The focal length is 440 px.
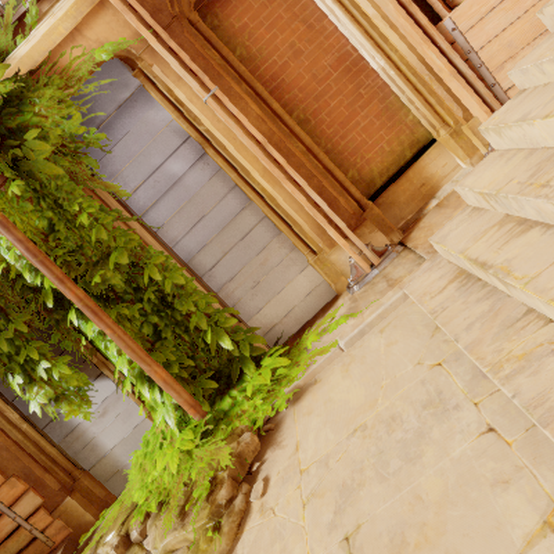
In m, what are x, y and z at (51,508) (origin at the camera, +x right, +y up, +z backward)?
(-2.96, -3.01, -5.91)

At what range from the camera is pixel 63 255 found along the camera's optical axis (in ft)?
16.2

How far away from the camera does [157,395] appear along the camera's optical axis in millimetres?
5138

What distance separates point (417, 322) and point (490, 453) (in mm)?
1612

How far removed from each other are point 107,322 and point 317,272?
259 centimetres

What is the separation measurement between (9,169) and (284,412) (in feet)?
13.2

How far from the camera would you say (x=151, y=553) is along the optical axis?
14.5 feet

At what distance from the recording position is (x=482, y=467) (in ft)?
8.06

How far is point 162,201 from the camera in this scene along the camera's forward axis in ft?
17.9

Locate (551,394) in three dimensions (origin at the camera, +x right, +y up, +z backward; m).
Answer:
(1.32, -0.55, -2.29)

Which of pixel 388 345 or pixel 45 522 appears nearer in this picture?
pixel 388 345

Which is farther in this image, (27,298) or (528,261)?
(27,298)

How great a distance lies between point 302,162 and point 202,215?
141 cm

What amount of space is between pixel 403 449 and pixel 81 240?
397cm

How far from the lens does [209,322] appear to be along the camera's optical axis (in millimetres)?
5230

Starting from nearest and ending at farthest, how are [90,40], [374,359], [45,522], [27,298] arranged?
1. [374,359]
2. [90,40]
3. [27,298]
4. [45,522]

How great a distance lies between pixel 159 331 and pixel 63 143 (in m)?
2.50

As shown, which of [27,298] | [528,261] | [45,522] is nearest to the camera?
[528,261]

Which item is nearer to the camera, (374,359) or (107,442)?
(374,359)

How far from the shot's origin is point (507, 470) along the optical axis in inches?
92.2

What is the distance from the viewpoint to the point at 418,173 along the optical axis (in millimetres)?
5681

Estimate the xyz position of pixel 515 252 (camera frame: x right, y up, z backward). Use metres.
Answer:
(1.55, 0.17, -2.99)

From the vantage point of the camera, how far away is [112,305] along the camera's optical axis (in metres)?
5.15
